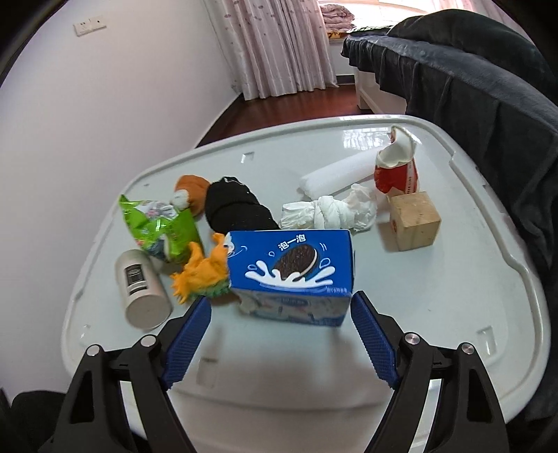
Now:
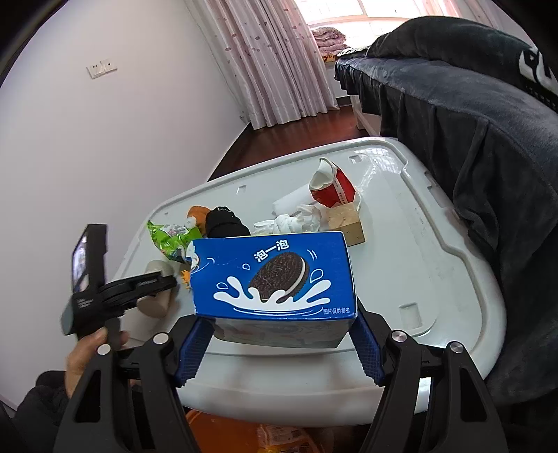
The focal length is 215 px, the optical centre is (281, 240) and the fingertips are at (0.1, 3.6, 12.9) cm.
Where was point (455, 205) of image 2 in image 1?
[513, 213]
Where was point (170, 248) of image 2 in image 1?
[148, 239]
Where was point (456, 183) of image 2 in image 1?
[523, 192]
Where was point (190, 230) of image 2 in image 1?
[180, 210]
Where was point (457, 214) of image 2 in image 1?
[513, 223]
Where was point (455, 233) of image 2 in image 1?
[515, 244]
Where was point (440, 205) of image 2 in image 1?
[499, 209]
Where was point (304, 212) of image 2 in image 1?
[361, 197]
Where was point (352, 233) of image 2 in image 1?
[426, 233]
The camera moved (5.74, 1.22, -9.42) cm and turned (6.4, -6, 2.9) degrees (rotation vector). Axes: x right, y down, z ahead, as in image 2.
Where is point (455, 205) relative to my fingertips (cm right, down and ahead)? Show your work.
Same point in image 1: (513, 213)
Lens distortion: too large to triangulate
Depth ≈ 18.8 cm
Right of the camera ≈ 20.3 cm
Down from the camera ≈ -4.1 cm
From the fingertips = (right, down, depth) - fingertips = (20.3, -4.1, 18.8) - (0.1, 3.6, 12.9) = (20.2, -7.7, 5.9) cm
Would closing now pinch that exact spot? no
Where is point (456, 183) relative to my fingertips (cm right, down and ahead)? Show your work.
Same point in image 1: (523, 192)
Lens distortion: too large to triangulate
Depth ≈ 17.9 cm
Right of the camera ≈ 20.1 cm
Down from the camera ≈ -6.6 cm
From the fingertips = (right, down, depth) - fingertips = (20.1, -6.6, 17.9) - (0.1, 3.6, 12.9) = (20.0, -10.2, 5.0) cm
Would closing now pinch that exact spot? no
